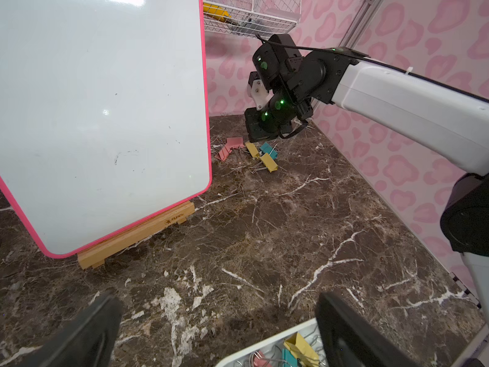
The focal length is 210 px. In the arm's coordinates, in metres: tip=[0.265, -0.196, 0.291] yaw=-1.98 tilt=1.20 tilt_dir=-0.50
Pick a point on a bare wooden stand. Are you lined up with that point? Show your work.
Bare wooden stand: at (92, 257)
Spot straight below the gripper: (177, 354)
Error right in the image ≈ -0.136 m
Error up in the image ≈ 0.098 m
Image right, in the arm's axes = (cos(yaw), sin(yaw)) = (cos(-1.98), sin(-1.98)) = (-0.398, -0.917)
Image up, in the arm's axes = (-sin(yaw), cos(yaw)) = (0.917, -0.398)
Move = error right * image right + error up * image up = -0.136 * (-0.398, -0.917) + 0.098 * (0.917, -0.398) = (0.144, 0.086) m
New position = tip + move = (0.265, -0.196) + (0.144, 0.086) = (0.409, -0.110) m
Distance to move = sqrt(0.144^2 + 0.086^2) = 0.168 m
Lined up (within 0.02 m)? 0.168 >= 0.02, so no
